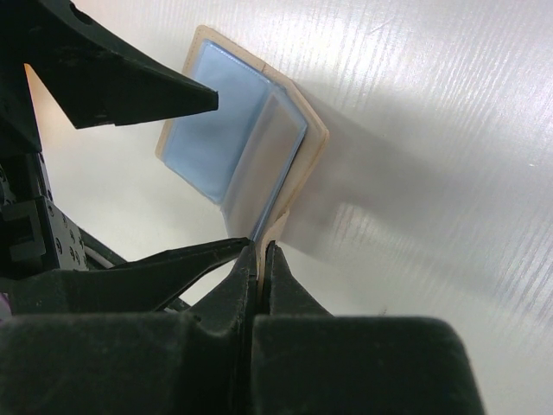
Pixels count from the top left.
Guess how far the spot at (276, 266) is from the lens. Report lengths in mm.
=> 116 millimeters
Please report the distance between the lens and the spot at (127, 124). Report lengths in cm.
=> 18.8 centimeters
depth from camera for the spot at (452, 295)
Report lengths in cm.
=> 18.3 centimeters
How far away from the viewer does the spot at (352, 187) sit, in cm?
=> 19.9 centimeters
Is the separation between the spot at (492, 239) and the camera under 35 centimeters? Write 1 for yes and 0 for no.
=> 1
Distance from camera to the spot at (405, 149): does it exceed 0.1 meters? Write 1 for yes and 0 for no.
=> 1
